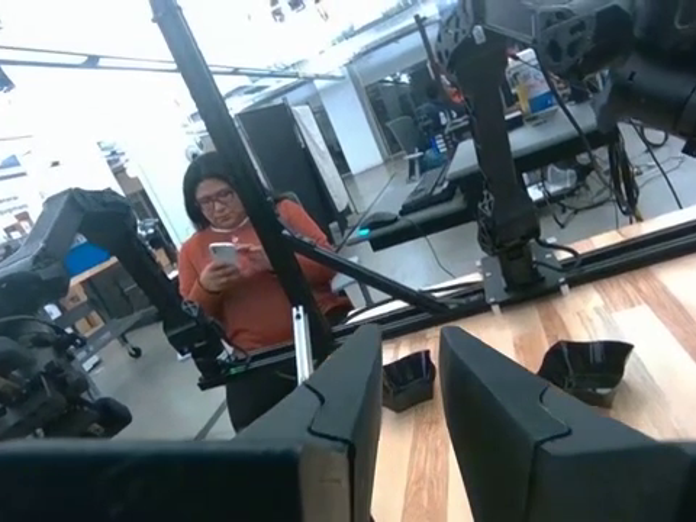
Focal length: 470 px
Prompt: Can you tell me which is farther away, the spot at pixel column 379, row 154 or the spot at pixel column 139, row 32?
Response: spot at pixel column 379, row 154

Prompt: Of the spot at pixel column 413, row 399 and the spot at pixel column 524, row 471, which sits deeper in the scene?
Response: spot at pixel column 413, row 399

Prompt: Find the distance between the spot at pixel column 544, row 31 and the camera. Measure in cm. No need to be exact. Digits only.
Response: 33

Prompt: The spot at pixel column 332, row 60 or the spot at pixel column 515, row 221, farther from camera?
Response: spot at pixel column 332, row 60

